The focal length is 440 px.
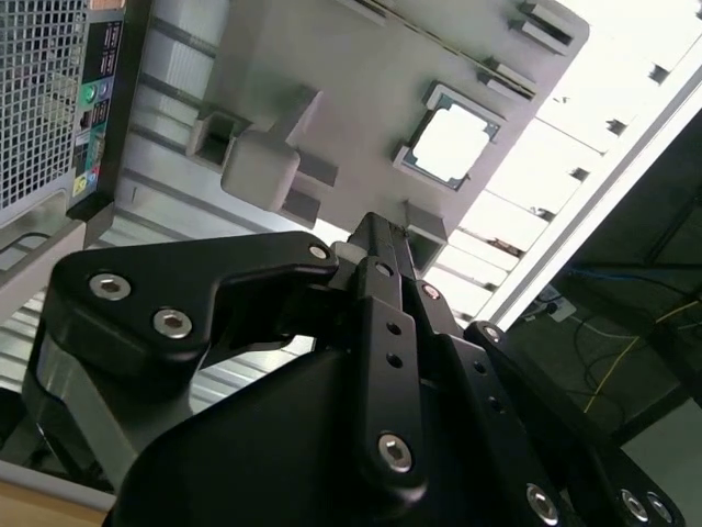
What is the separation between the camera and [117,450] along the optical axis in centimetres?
6.3

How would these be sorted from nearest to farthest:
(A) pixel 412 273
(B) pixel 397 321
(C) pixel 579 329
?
(B) pixel 397 321 → (A) pixel 412 273 → (C) pixel 579 329

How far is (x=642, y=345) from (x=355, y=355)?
1701mm

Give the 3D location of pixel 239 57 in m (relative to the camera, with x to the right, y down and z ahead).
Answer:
(-0.076, -0.141, 0.298)

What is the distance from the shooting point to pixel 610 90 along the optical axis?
0.988 ft

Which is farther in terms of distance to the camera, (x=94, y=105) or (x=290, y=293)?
(x=94, y=105)

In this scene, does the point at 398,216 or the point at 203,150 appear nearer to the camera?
the point at 203,150

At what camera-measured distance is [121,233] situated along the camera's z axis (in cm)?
38.3

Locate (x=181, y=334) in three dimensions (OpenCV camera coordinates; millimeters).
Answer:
(-27, 12, 70)

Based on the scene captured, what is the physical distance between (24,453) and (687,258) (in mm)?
2698

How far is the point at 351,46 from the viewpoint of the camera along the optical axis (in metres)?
0.290

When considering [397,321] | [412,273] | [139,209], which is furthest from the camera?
[139,209]

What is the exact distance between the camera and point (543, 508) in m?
0.064

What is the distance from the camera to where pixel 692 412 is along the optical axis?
1526 mm

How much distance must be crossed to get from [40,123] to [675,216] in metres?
1.410

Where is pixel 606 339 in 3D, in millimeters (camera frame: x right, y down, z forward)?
(862, 264, 1445)

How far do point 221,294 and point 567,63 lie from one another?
297mm

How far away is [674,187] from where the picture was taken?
44.56 inches

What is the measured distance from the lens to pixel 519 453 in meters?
0.073

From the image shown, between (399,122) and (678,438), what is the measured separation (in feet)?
6.040

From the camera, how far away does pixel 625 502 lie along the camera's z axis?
77 millimetres

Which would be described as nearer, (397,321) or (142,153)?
(397,321)

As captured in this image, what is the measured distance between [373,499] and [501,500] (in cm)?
2.0
